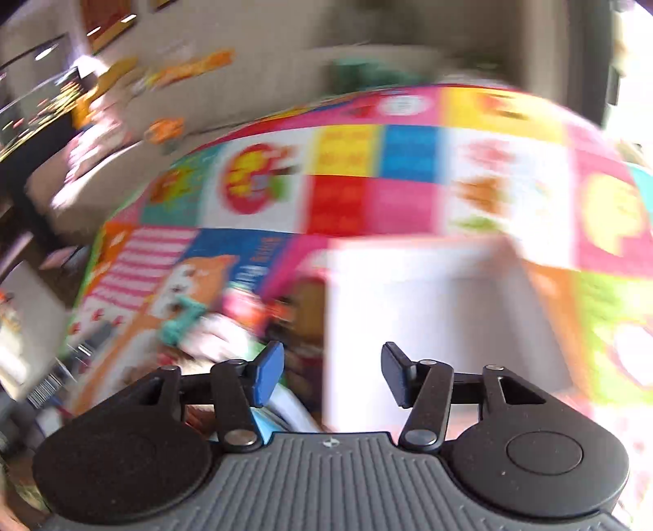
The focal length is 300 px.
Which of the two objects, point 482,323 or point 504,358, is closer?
point 504,358

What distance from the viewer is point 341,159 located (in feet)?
1.42

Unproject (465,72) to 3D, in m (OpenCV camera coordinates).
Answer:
(0.407, -0.619, 0.703)

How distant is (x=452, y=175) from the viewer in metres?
0.39

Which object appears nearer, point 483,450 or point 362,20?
point 483,450

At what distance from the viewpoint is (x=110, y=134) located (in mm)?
1329

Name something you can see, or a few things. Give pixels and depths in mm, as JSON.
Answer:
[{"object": "white box", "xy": [429, 294], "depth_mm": 318}, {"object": "colourful mat", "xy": [367, 172], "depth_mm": 420}]

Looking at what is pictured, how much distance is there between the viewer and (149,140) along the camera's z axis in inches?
47.96

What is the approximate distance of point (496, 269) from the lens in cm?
32.0

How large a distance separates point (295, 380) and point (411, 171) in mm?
314

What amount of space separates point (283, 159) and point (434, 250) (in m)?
0.29

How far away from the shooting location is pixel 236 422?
6.0cm

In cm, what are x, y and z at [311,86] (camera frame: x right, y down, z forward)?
(-7.6, -70.3, 96.5)

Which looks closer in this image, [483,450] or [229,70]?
[483,450]

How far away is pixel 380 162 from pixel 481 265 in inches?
8.09

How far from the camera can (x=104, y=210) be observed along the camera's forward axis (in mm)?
991

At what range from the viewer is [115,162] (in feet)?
3.88

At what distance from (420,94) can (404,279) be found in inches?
14.01
